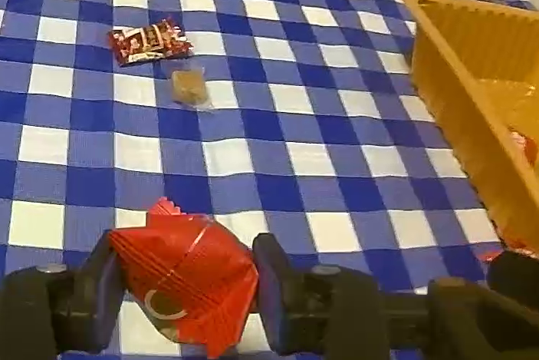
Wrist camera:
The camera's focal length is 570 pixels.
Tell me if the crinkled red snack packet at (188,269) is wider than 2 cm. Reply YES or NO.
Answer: YES
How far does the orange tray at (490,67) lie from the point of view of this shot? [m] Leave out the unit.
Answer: 0.467
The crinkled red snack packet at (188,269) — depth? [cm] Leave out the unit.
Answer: 13.4
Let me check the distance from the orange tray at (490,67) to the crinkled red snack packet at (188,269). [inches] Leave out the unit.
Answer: 17.2
